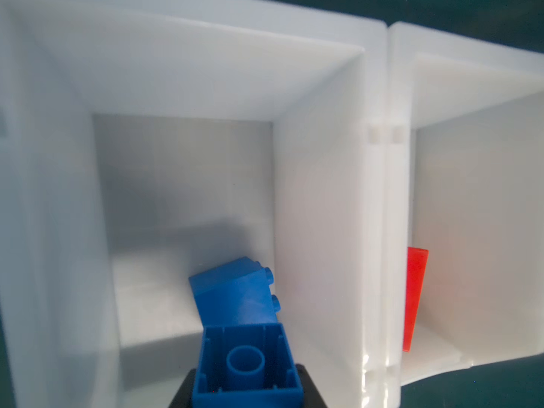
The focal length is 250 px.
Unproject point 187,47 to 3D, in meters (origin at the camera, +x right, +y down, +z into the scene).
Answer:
(-0.028, -0.047, 0.083)

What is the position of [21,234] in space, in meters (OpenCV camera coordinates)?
(-0.063, 0.007, 0.056)

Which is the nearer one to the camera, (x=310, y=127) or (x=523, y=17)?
(x=310, y=127)

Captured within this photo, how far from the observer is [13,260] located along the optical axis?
5.6 centimetres

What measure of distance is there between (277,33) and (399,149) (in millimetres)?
60

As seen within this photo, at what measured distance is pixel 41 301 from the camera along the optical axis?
59mm

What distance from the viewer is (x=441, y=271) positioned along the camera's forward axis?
195 millimetres

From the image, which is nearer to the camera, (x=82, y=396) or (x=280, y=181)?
(x=82, y=396)

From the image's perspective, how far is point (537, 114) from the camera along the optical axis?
0.496ft

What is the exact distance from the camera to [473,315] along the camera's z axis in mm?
178

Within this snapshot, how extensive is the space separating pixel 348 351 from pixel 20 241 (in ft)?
0.392

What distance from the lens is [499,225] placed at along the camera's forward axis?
166 millimetres

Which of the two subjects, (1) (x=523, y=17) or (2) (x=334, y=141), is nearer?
(2) (x=334, y=141)

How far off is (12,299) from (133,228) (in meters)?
0.079

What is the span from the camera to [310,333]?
0.432 ft

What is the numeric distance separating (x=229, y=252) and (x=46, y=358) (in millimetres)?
103

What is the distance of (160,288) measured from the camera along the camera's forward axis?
140 mm

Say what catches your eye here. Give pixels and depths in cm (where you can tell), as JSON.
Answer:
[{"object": "red bin", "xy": [497, 187], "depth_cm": 16.7}, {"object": "blue bin", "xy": [45, 187]}, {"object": "blue brick", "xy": [246, 374]}]
